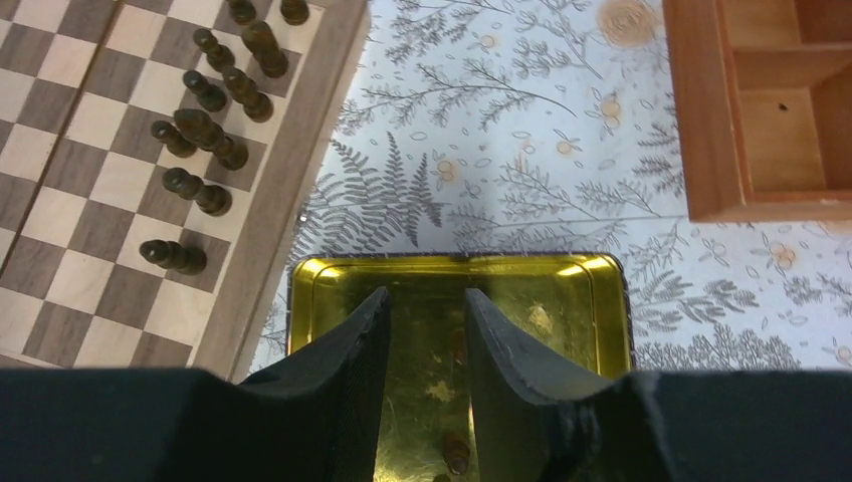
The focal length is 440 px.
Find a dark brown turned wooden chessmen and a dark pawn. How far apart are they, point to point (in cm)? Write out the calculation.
Dark brown turned wooden chessmen: at (240, 85), depth ≈ 22.8 cm
Dark pawn: at (164, 253), depth ≈ 21.1 cm
Gap in the image plane ≈ 9.3 cm
Depth gap = 22.8 − 21.1 = 1.7 cm
Total distance = √(gap in the image plane² + depth gap²) = √(9.3² + 1.7²) = 9.5 cm
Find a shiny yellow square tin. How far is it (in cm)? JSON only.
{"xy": [558, 291], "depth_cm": 26.3}
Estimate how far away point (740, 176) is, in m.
0.23
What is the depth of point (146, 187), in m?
0.25
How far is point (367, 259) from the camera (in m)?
0.22
